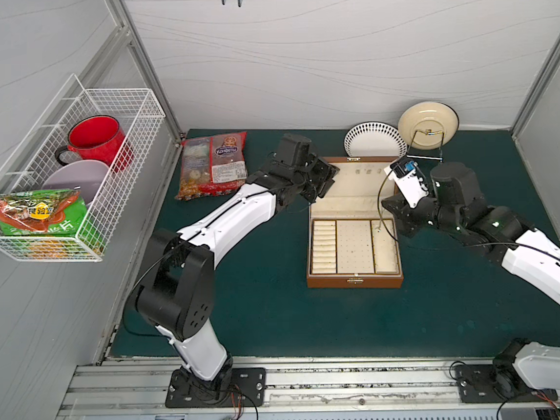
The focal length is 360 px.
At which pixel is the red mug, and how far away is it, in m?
(96, 137), 0.663 m
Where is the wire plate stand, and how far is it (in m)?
(407, 154), 1.136 m
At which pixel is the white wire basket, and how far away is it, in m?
(63, 195), 0.558 m
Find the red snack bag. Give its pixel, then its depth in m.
(216, 164), 1.094 m
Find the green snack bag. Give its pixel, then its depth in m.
(54, 222), 0.545 m
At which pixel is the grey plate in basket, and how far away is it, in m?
(88, 176), 0.652 m
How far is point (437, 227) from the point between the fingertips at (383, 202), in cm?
14.6
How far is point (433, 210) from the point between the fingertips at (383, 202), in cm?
14.7
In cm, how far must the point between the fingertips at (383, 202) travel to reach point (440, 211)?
16.1
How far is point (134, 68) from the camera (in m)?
1.022
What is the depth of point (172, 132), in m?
1.226
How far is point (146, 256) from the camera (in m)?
0.478
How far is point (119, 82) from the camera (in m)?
0.954
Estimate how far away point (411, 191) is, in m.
0.667
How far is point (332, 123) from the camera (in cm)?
122.0
